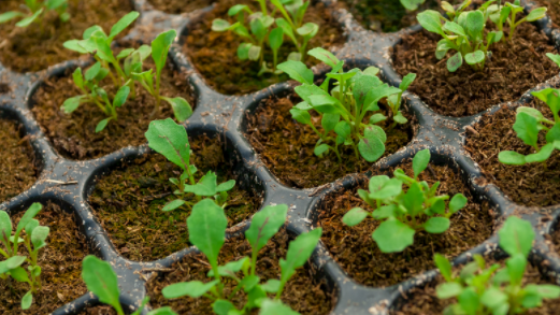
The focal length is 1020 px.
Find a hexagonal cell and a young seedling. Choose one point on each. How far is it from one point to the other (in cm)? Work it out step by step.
Hexagonal cell: at (424, 245), depth ~ 26.7 cm
Young seedling: at (342, 105), depth ~ 27.7 cm
Offset across the image ~ 4.3 cm
Depth offset = 27.7 - 26.7 = 1.0 cm
Distance = sqrt(offset across the image**2 + depth offset**2) = sqrt(4.3**2 + 1.0**2) = 4.4 cm
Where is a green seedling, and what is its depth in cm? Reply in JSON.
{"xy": [245, 270], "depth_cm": 25.7}
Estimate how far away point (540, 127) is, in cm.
26.8
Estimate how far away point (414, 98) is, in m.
0.298
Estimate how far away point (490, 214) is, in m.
0.269
